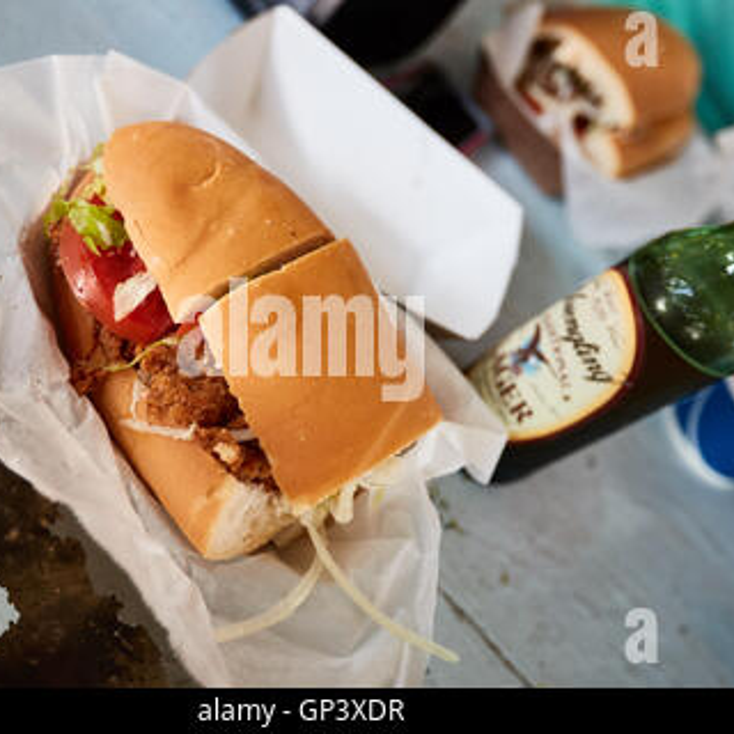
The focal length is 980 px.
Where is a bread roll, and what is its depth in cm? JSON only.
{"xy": [322, 402], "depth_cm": 35.4}
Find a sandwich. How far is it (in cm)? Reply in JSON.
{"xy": [189, 342], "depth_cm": 36.7}
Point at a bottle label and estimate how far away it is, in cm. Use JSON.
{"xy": [563, 361], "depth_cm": 38.0}
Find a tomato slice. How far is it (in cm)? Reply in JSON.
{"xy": [104, 285], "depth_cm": 36.9}
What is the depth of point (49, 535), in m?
0.40
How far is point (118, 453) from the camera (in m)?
0.39
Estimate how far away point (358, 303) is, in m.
0.36
